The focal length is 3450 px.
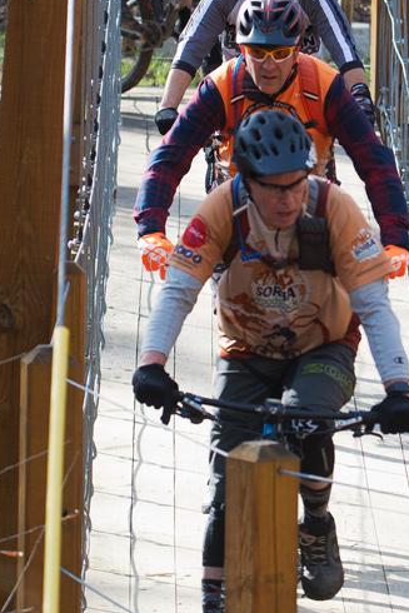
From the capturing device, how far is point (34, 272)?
7.47 metres

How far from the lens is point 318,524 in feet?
25.7

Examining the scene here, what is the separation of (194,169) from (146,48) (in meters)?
1.52

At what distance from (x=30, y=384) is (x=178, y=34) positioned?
402 inches

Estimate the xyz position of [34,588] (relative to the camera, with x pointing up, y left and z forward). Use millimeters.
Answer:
(-537, 324, 6602)

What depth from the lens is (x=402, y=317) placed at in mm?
12222

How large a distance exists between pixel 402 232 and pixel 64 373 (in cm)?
237

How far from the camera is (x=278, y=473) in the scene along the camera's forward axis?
539 cm

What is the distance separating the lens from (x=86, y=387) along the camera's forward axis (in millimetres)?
7245

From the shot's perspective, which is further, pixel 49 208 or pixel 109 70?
pixel 109 70

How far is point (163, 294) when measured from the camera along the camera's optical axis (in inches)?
285

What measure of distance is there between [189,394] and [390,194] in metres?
1.49

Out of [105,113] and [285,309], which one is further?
[105,113]

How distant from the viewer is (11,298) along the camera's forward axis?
24.5 feet

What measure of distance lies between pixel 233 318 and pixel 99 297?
128 inches

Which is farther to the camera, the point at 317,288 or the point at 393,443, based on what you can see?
the point at 393,443

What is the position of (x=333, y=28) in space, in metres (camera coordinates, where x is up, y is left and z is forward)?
(0.82, -0.38, 10.14)

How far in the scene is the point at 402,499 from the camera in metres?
9.85

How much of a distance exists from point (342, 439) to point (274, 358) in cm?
312

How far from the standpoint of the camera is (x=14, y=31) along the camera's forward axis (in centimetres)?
742

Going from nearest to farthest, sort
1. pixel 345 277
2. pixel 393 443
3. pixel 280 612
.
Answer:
pixel 280 612
pixel 345 277
pixel 393 443

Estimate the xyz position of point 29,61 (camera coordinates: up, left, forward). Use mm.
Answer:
(525, 376, 7414)

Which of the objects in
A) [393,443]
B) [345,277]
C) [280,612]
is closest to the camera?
[280,612]
